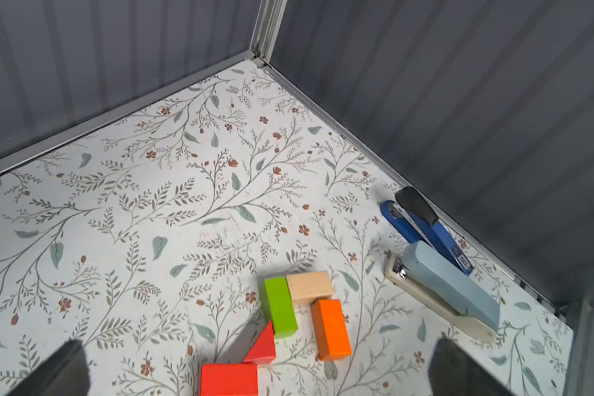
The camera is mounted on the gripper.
the green block at pixel (276, 299) from gripper fingertips (m) = 0.348
the orange brick at pixel (328, 317) separation from fingertips (m) = 0.367
